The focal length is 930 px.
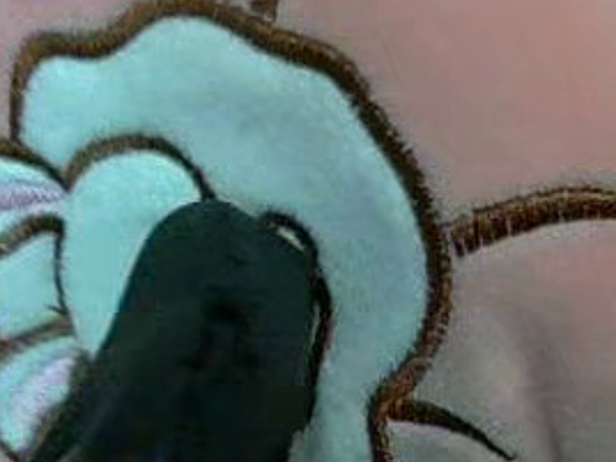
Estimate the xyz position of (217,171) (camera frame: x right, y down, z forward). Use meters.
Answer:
(-0.010, -0.007, 0.107)

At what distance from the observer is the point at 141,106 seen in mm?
110

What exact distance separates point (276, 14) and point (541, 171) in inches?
1.27

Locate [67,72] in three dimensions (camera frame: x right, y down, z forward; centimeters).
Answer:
(-2.8, -1.9, 11.4)

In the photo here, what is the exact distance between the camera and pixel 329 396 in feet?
0.348

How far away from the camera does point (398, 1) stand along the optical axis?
9.1cm

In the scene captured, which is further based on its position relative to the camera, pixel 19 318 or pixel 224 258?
pixel 19 318

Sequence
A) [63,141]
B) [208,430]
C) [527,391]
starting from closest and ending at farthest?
[208,430]
[527,391]
[63,141]

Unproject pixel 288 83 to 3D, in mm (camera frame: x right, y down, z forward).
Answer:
(-2, -15, 98)

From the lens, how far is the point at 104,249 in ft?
0.390

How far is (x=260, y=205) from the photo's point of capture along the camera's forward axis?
0.105m

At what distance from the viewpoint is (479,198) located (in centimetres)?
9.0

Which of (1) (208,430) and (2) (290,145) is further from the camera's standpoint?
(2) (290,145)

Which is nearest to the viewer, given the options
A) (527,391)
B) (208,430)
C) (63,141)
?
(208,430)

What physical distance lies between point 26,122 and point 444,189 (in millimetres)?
57

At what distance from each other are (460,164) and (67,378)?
0.210 feet

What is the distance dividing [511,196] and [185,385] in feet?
0.116

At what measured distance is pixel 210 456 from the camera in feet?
0.232

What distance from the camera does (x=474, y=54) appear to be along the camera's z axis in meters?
0.089

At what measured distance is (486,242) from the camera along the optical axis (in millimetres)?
91
